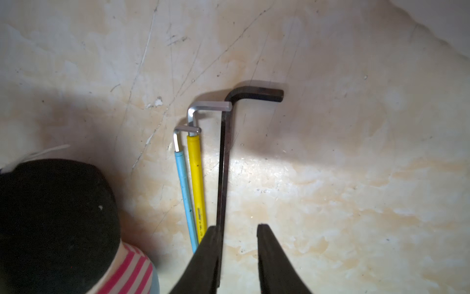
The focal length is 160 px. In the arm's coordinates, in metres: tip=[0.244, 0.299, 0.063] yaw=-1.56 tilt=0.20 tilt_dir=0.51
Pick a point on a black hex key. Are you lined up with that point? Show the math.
Black hex key: at (222, 165)
Spot straight below the gripper: (242, 187)
Error right in the image ≈ -0.017 m
Error up in the image ≈ 0.022 m
Image right, in the arm's axes = (cos(yaw), sin(yaw)) = (cos(-1.56), sin(-1.56)) = (0.011, -1.000)
Image up, in the arm's axes = (-sin(yaw), cos(yaw)) = (1.000, 0.011)
Move = error right × image right + error up × image up = -0.017 × (0.011, -1.000) + 0.022 × (1.000, 0.011) = (0.022, 0.017) m
Goal = tip + move = (0.244, 0.299) + (0.022, 0.017) = (0.266, 0.316) m
Length of the move = √(0.022² + 0.017²) = 0.028 m
Lined up (within 0.02 m)? 0.028 ≥ 0.02, so no
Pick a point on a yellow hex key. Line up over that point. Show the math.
Yellow hex key: at (197, 178)
Spot straight below the gripper: (242, 187)
Error right in the image ≈ -0.038 m
Error up in the image ≈ 0.010 m
Image right, in the arm's axes = (cos(yaw), sin(yaw)) = (cos(-1.56), sin(-1.56)) = (0.011, -1.000)
Image up, in the arm's axes = (-sin(yaw), cos(yaw)) = (1.000, 0.011)
Move = error right × image right + error up × image up = -0.038 × (0.011, -1.000) + 0.010 × (1.000, 0.011) = (0.010, 0.038) m
Goal = tip + move = (0.244, 0.299) + (0.010, 0.038) = (0.254, 0.337) m
Length of the move = √(0.010² + 0.038²) = 0.039 m
Lined up to begin with (within 0.02 m)? 0.039 ≥ 0.02, so no
